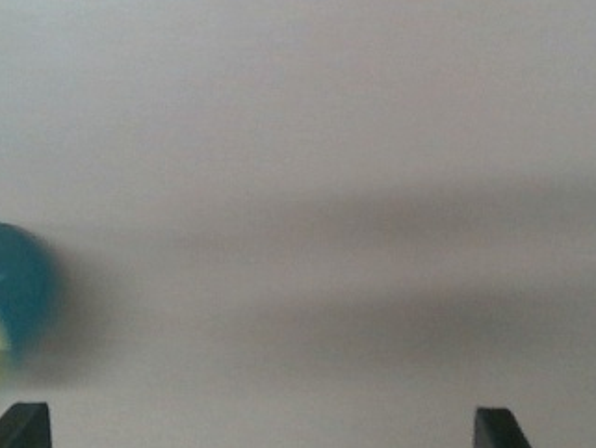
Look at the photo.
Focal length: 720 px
Give me the depth of the spot at pixel (359, 134). (Unit: cm) Roughly is fine. Number only. 40
Determine the distance from the spot at pixel (77, 292) to the spot at pixel (333, 294). (Unit: cm) Roughly is fine. Number only. 15
Work out how far the spot at pixel (333, 294) is from the camera's viewpoint. (Unit: cm) Roughly is fine. Number only. 42
